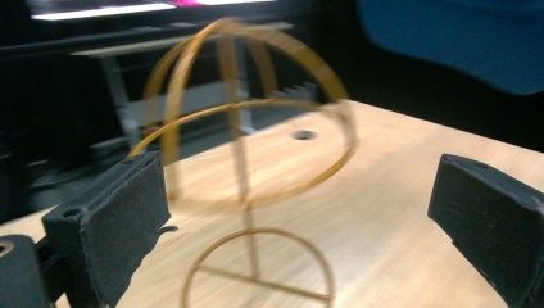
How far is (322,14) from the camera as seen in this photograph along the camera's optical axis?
149.6 centimetres

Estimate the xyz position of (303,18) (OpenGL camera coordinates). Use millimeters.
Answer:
(167, 726, -1484)

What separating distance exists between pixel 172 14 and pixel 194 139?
0.99 m

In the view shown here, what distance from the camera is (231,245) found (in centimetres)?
35.0

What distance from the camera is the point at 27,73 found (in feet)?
4.38

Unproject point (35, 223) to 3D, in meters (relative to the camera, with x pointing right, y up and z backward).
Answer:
(-0.351, -0.103, -0.409)

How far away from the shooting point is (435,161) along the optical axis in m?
0.49

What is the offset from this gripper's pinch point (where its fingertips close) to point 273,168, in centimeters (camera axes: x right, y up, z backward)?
(-0.6, -1.8, -38.7)

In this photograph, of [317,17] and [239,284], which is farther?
[317,17]

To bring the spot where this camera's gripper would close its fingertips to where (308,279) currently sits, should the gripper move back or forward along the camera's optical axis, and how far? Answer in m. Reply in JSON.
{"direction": "forward", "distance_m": 0.187}

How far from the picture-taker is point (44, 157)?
5.246 feet

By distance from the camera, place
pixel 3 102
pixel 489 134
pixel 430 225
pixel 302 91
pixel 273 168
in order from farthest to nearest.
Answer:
1. pixel 302 91
2. pixel 3 102
3. pixel 489 134
4. pixel 273 168
5. pixel 430 225

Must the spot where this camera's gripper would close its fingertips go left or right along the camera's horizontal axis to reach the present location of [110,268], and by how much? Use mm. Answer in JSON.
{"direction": "left", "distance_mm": 47}

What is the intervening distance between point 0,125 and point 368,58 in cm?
203.8

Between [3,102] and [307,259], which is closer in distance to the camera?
[307,259]

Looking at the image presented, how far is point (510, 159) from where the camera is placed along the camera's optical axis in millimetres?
479

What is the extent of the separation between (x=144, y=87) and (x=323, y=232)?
1698 millimetres

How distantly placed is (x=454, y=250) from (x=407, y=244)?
51 millimetres

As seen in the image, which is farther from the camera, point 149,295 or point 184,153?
point 184,153

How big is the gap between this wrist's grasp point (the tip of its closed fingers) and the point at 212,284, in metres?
0.24

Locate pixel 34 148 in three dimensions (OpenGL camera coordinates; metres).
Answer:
(-1.348, 0.035, -1.563)

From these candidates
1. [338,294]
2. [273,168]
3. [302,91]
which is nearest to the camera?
[338,294]

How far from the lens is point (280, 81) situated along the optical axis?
2.65 m

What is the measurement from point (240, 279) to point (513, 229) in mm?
283

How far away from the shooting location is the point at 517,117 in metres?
1.20

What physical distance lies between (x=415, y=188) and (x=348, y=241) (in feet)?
0.53

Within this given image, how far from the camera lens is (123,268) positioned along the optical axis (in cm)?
6.9
